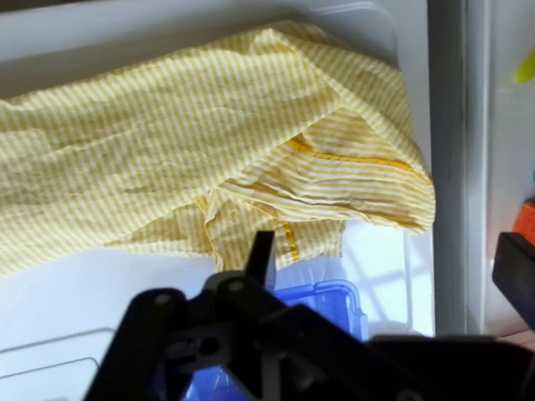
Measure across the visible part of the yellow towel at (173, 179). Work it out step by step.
Real span ≈ 21.7 cm
Edges: (143, 63), (193, 255)
Apparent span = √((193 − 143)² + (255 − 63)²) = 198 px
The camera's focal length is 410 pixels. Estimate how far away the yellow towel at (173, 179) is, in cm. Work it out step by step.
Distance = focal length × real span ÷ apparent span = 410 × 21.7 ÷ 198 = 44.9 cm
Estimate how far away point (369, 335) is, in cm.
59.3
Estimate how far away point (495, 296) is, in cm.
59.3
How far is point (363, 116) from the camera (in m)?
0.412
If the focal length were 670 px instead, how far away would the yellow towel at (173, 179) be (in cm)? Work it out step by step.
Distance = focal length × real span ÷ apparent span = 670 × 21.7 ÷ 198 = 73.4 cm
